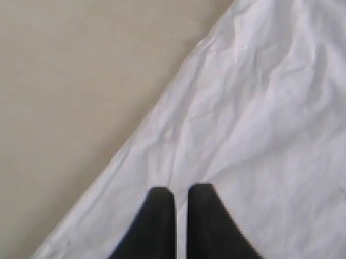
Input: Could you estimate how far point <220, 104> is from the camera? A rough figure will do.
Output: 18 in.
Input: Could you estimate how far point <148, 211> is from the camera? A rough figure will do.
Output: 4 in.
Input: Could you estimate how far point <71, 213> is from the camera? A rough figure will do.
Output: 17 in.
Input: Could you estimate how far point <203, 132> is from the camera? A rough figure will do.
Output: 17 in.
Input: Could you estimate how far point <74, 129> is from the camera? A rough figure will do.
Output: 20 in.
Input: Could you estimate how far point <342, 39> is from the camera? A rough figure will do.
Output: 17 in.
Input: Camera distance of point <211, 163>? A rough figure will do.
Output: 16 in.
Input: For the log: distance between point <71, 213> and point <220, 104>? A rough figure will do.
Output: 6 in.
